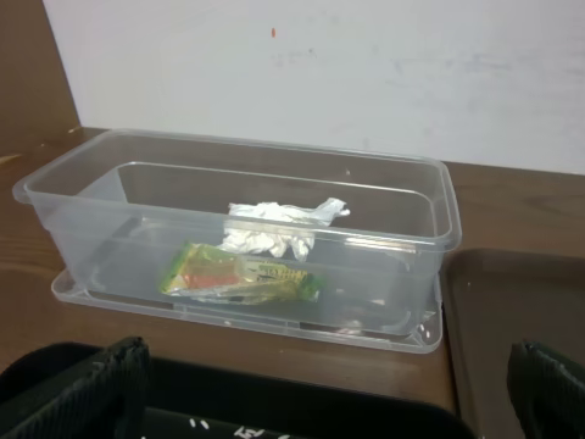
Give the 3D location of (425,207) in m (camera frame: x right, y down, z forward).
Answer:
(0.126, -0.011, 0.364)

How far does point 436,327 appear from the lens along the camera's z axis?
12.04 inches

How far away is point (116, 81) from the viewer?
2.200 feet

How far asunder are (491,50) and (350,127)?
0.219 metres

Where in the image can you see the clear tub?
(449,209)

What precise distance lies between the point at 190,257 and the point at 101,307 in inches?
4.31

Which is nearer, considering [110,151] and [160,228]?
[160,228]

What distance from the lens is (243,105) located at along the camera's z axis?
0.633 m

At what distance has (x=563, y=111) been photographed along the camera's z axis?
0.511 metres

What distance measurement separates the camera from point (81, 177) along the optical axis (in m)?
0.353

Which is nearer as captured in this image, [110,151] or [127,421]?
[127,421]

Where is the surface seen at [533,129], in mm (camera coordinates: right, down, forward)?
(344, -128, 533)

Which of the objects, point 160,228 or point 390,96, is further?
point 390,96

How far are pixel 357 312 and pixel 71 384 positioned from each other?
25.1cm

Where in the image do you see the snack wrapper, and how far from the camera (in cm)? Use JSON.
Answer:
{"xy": [241, 274], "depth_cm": 30.1}

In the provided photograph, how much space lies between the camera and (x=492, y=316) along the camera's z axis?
1.044 feet

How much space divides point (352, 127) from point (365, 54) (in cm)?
10.7

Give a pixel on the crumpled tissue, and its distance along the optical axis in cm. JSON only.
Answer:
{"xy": [282, 226], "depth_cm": 26.0}

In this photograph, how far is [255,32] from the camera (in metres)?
0.571

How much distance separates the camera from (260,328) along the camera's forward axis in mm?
321
